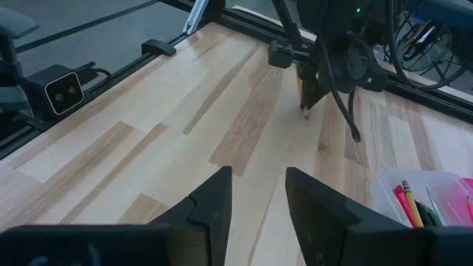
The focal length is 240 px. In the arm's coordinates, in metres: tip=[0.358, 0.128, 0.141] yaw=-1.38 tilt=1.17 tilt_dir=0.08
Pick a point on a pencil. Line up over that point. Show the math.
Pencil: at (409, 196)
Where the gripper would land: below the image
Error right in the image ~ 0.262 m
Error up in the image ~ 0.104 m
Image right, in the arm's axes = (cos(yaw), sin(yaw)) = (cos(-1.38), sin(-1.38)) = (0.190, -0.982)
Image up, in the arm's axes = (-sin(yaw), cos(yaw)) = (0.982, 0.190)
Move = error right * image right + error up * image up = 0.262 * (0.190, -0.982) + 0.104 * (0.982, 0.190) = (0.152, -0.238) m
Goal = tip + move = (0.358, 0.128) + (0.152, -0.238) = (0.510, -0.110) m
Distance to move = sqrt(0.152**2 + (-0.238)**2) = 0.282 m
Lined up before moving (within 0.02 m)? 0.282 >= 0.02, so no
